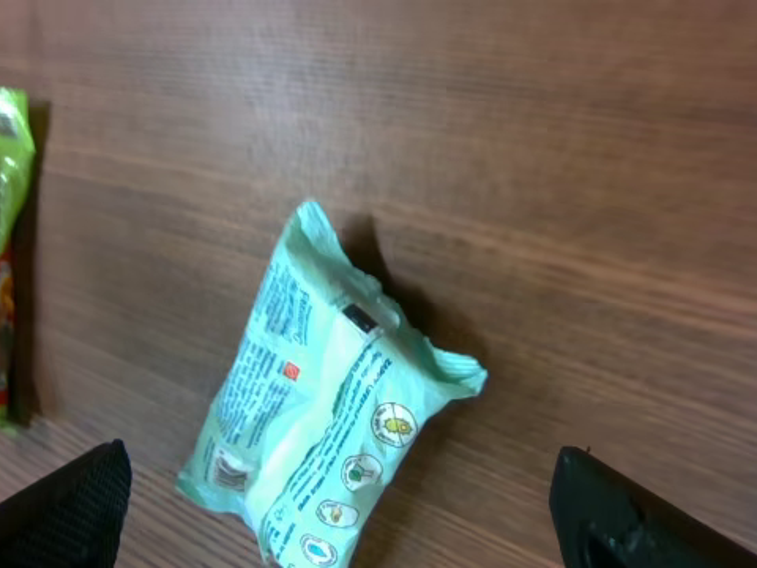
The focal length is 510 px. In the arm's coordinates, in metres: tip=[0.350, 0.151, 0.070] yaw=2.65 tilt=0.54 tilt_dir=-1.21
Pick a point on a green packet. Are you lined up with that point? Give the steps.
Green packet: pixel (339, 384)
Where the gripper would land: (408, 404)
Gap right in the picture ≈ -0.022 m
Gap up in the picture ≈ 0.002 m
Picture right, in the arm's axes = (cos(yaw), sin(yaw)) = (cos(2.65), sin(2.65)) = (-0.882, 0.472)
Picture up, in the arm's axes = (-sin(yaw), cos(yaw)) = (-0.472, -0.882)
Move = gap right · picture right + gap up · picture up = -0.022 · (-0.882, 0.472) + 0.002 · (-0.472, -0.882) = (0.018, -0.012) m
Goal = tip + move = (0.350, 0.151) + (0.018, -0.012) = (0.368, 0.139) m
Distance to move = √(0.018² + (-0.012)²) = 0.022 m
Lined up (within 0.02 m)? 0.022 ≥ 0.02, so no
